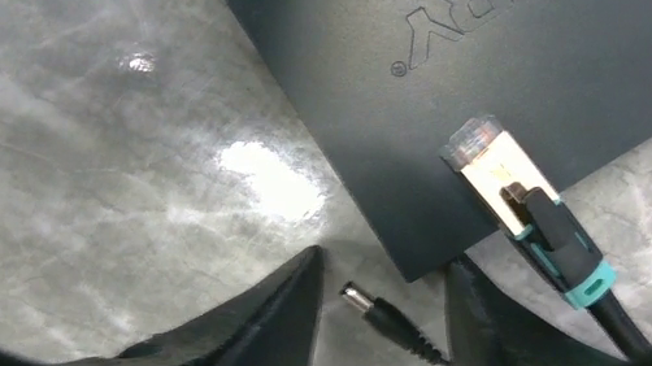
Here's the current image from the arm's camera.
If the plug near x=368, y=309 were picked up and set down at the switch near x=555, y=230, which way would it have moved across the image: left or right?
Right.

Can you tell whether the switch near x=555, y=230 is farther from the camera or closer to it than the plug near x=368, y=309?
Closer.

Tell me whether the switch near x=555, y=230 needs to go down or up in the image to reach the plug near x=368, y=309.
Down.

